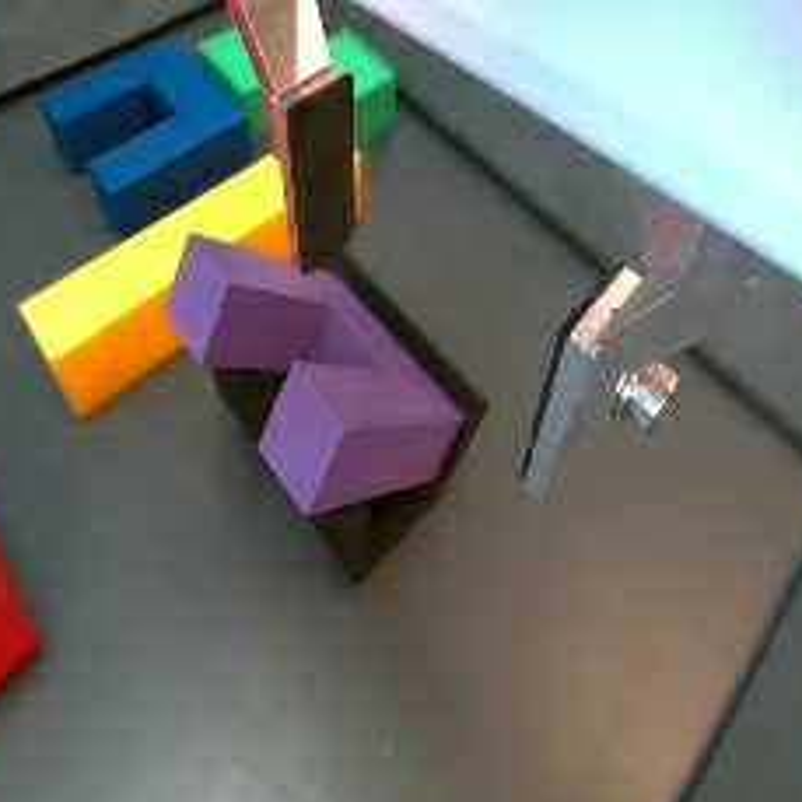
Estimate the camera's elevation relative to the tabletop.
246 millimeters

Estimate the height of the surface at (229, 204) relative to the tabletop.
37 millimeters

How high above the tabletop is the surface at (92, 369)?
21 millimeters

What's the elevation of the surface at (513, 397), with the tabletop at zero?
0 millimeters

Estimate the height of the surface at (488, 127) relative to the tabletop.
16 millimeters

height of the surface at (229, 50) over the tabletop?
30 millimeters

